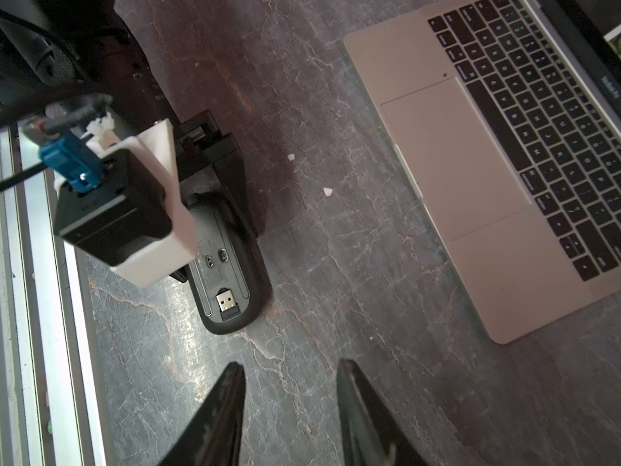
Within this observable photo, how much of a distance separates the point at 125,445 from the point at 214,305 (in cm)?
12.5

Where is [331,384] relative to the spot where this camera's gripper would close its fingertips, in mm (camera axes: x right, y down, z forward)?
(24, 67, 123)

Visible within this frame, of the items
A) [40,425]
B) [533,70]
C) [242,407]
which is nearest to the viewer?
[242,407]

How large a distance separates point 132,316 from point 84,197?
169 mm

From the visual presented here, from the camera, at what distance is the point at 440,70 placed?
281 mm

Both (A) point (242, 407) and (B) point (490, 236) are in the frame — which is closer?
(A) point (242, 407)

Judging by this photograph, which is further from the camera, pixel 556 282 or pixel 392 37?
pixel 392 37

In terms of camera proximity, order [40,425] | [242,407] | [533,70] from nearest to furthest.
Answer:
[242,407], [40,425], [533,70]

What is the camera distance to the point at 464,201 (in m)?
0.25

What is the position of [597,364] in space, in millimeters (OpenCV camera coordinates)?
(232, 100, 236)

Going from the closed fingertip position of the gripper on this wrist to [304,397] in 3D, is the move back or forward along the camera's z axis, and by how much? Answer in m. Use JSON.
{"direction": "forward", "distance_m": 0.119}

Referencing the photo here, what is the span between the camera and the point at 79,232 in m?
0.09

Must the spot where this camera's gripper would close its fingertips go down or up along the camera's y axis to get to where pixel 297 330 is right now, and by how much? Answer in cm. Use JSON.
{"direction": "down", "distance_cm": 2.9}

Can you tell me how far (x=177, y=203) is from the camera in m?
0.11

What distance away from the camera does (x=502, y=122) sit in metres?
0.27

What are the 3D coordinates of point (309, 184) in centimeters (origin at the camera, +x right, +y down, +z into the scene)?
(-0.2, -4.4, 25.3)

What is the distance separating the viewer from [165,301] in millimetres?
222

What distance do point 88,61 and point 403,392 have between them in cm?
30.3

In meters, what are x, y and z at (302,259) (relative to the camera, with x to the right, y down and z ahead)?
(-0.009, 0.022, 0.237)

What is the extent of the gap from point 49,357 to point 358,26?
16.83 inches

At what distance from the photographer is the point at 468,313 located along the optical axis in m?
0.24

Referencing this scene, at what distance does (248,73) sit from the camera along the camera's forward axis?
0.899 feet

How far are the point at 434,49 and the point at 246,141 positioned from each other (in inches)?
8.64

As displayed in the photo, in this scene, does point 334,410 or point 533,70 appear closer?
point 334,410

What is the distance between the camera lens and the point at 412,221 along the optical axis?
0.824 feet

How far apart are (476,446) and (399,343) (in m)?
0.09

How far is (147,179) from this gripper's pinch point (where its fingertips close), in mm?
88
